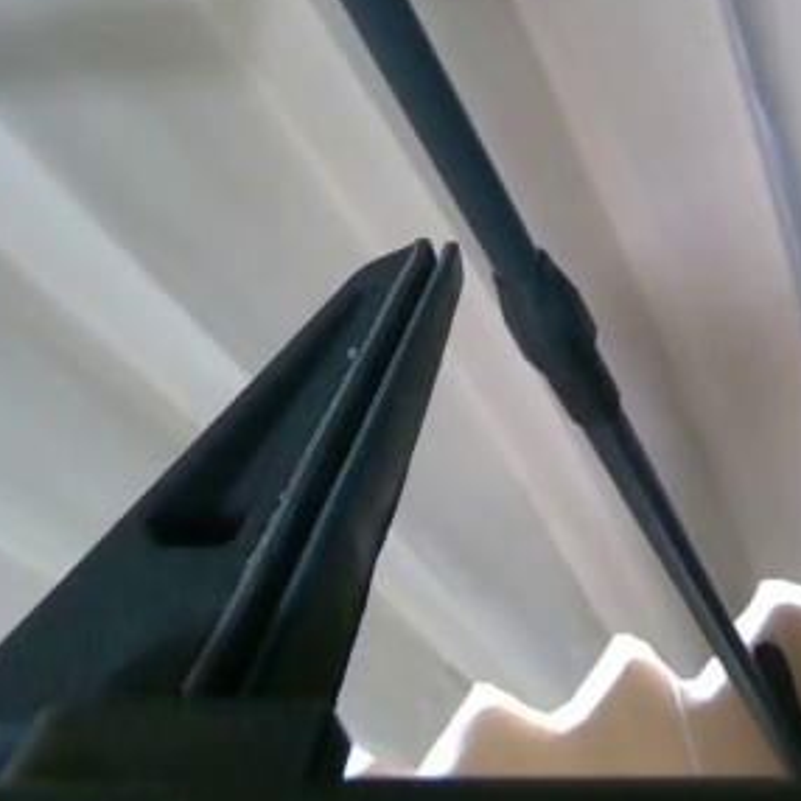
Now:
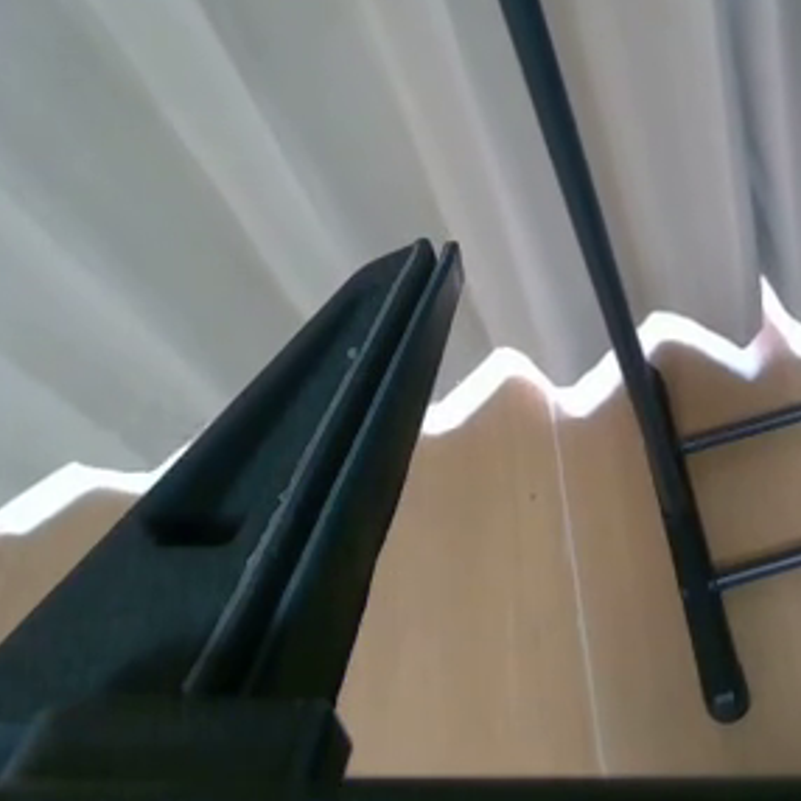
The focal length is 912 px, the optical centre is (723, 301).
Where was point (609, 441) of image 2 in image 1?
[734, 735]
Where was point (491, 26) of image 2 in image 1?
hidden
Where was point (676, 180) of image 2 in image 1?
[783, 499]
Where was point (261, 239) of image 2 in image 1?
[398, 623]
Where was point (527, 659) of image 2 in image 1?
out of view
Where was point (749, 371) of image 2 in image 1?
out of view
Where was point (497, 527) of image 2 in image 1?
out of view
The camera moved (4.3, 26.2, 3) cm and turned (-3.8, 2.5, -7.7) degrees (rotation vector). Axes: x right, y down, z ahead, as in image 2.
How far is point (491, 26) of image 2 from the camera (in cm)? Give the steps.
Same point in image 1: hidden, so can't triangulate
Depth by eye ≈ 69.8 cm
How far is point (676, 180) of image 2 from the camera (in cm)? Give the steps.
Same point in image 1: (783, 499)
Lens distortion: small
Without the rotation = (783, 499) rotated by (3.8, -2.5, 7.7) degrees = (720, 440)
Parallax in y = 440 - 180 = 260 px
Pixels from centre = 440 - 301 = 139 px
Depth = (focal length × move down - pixels from centre × move ahead) / parallax = (912 × 26.2 - 139 × 3) / 260 = (23894.4 - 417) / 260 = 23477.4 / 260 = 90.3 cm
